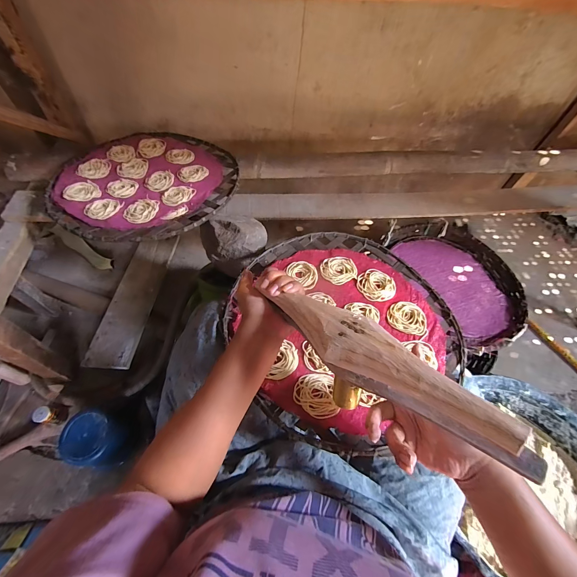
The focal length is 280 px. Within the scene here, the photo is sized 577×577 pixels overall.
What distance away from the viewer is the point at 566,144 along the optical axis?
3.337 ft

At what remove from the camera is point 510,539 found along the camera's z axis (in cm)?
26.9

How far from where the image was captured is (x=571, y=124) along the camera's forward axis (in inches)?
39.60

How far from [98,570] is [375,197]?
2.689 ft

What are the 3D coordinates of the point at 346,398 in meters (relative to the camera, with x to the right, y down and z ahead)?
(0.067, 0.131, 0.329)

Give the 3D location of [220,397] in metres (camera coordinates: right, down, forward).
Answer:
(-0.079, 0.125, 0.317)

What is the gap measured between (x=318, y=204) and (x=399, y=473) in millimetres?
600

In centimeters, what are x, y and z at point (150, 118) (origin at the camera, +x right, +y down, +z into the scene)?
(-47.1, -57.7, 93.7)

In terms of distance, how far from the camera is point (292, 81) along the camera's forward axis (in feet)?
2.865

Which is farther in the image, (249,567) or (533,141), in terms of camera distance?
(533,141)

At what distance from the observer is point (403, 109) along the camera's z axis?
0.962 meters

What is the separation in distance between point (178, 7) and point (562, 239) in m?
1.648

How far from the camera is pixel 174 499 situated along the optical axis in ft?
0.929

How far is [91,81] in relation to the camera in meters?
0.838

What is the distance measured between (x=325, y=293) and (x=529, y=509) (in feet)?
1.179

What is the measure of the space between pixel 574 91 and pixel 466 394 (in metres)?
1.326

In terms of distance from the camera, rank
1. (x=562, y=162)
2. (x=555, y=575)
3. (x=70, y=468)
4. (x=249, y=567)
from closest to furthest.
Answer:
(x=249, y=567) → (x=555, y=575) → (x=70, y=468) → (x=562, y=162)

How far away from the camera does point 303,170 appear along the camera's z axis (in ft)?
2.578

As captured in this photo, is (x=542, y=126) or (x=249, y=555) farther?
(x=542, y=126)

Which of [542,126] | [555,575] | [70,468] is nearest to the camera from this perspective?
[555,575]

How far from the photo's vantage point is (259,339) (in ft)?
1.088

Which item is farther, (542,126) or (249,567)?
(542,126)

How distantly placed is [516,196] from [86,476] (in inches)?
53.30
